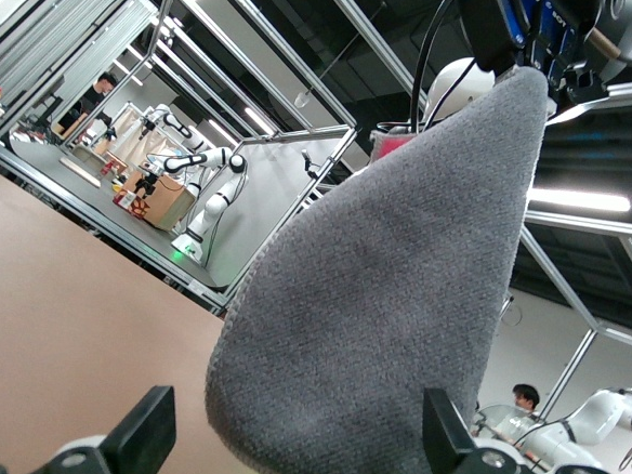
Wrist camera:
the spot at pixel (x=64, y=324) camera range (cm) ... 63.3
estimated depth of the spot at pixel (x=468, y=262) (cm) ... 16.9
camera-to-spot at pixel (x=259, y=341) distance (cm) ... 15.6
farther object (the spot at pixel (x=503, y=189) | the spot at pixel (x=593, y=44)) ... spot at pixel (x=593, y=44)
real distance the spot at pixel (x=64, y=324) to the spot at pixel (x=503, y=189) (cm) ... 66.1
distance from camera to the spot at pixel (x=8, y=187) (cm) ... 118.4
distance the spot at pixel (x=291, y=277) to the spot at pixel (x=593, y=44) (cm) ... 36.7
